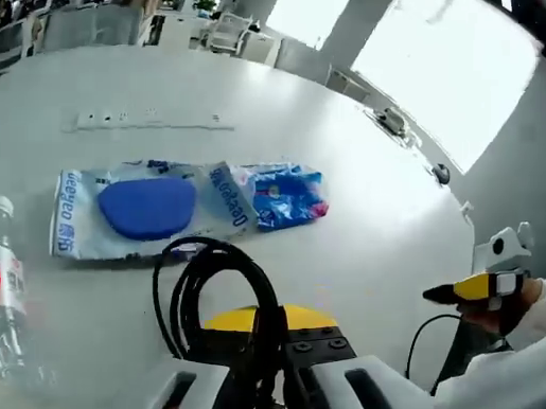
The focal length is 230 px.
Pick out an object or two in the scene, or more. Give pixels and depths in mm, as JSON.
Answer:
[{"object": "bench", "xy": [370, 242], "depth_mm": 355}]

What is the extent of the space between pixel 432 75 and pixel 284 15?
2834 mm

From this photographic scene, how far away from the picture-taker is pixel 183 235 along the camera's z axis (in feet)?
0.67

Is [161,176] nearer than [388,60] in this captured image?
Yes

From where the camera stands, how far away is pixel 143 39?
1.69m

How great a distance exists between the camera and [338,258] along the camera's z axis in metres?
0.29

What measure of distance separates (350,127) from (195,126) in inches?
24.53

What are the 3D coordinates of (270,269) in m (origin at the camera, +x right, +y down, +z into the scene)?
(-0.002, 0.070, 0.234)

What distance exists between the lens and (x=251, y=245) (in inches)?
9.61

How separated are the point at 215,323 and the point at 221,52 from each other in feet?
11.36

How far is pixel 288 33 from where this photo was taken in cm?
294.6

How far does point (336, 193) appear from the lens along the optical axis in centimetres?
40.1

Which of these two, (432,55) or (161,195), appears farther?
(432,55)

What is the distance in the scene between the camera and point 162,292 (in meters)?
0.17

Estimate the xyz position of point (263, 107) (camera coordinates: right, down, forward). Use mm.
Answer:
(-23, -238, 514)

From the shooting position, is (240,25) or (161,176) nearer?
(161,176)

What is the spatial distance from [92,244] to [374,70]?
2.87m

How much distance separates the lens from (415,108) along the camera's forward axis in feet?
6.03
